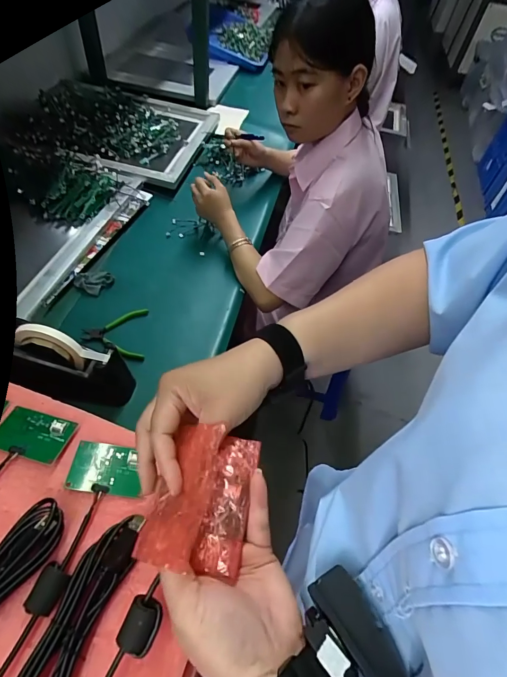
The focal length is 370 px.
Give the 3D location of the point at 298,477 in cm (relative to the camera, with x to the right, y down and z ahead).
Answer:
(14.0, 43.6, 117.1)

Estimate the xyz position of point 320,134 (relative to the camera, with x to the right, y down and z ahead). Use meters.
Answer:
(0.129, -0.393, 0.718)

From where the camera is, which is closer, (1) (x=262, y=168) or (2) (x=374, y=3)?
(1) (x=262, y=168)

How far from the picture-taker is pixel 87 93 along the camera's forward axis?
1040 mm

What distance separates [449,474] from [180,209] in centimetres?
84.3

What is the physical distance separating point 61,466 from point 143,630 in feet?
0.519

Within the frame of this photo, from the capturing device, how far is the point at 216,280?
2.694 feet

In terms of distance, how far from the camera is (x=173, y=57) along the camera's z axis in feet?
4.250

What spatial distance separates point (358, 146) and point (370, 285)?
50.1 centimetres

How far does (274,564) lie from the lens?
27.4 cm

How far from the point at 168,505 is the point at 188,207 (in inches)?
29.17

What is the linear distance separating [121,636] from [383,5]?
2.151 meters

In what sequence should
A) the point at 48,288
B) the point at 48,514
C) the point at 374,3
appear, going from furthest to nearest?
the point at 374,3, the point at 48,288, the point at 48,514

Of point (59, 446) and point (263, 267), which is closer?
point (59, 446)

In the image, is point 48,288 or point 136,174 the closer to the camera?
point 48,288

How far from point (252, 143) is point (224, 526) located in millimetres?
851

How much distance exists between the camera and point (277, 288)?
28.95 inches

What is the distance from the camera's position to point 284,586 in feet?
0.851

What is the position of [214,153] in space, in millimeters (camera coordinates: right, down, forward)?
(-105, -504, 1015)

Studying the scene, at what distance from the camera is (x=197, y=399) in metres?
0.292

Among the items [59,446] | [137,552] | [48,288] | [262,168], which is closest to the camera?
[137,552]

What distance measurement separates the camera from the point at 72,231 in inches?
31.58

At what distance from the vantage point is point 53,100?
90.9 centimetres
